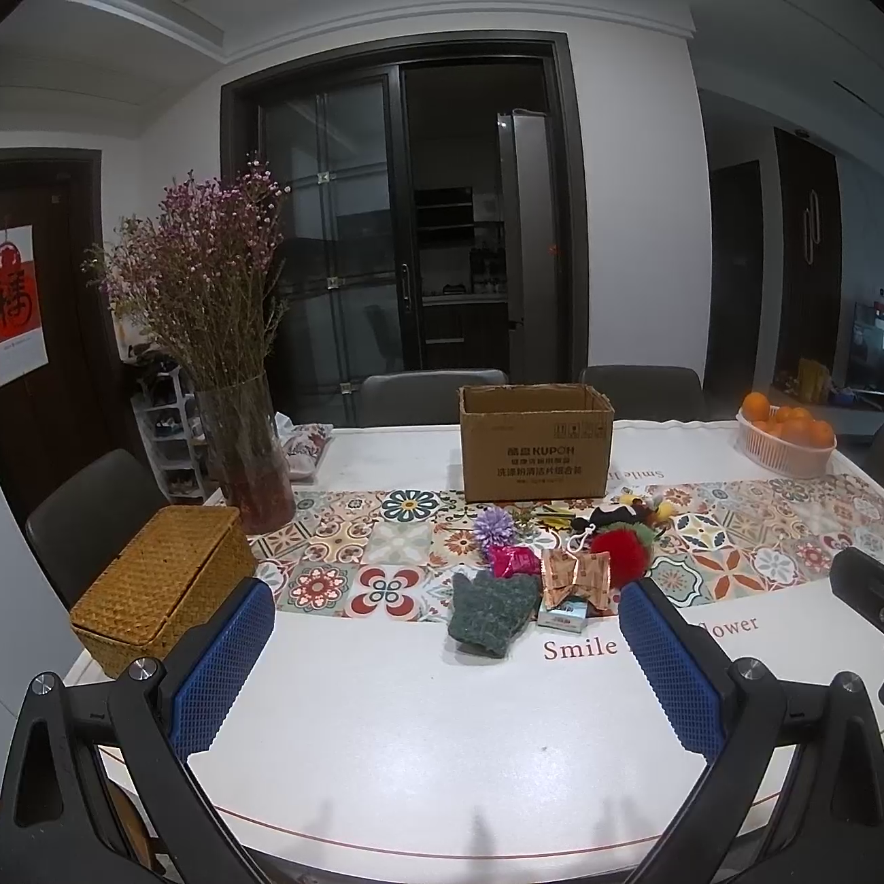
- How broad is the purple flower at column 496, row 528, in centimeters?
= 5.7
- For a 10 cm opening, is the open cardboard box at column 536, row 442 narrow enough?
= no
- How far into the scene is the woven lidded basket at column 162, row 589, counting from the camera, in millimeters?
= 373
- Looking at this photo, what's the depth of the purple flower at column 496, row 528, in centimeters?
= 53.3
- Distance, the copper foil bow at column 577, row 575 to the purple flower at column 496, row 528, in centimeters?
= 14.3
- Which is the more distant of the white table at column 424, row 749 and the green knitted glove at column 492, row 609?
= green knitted glove
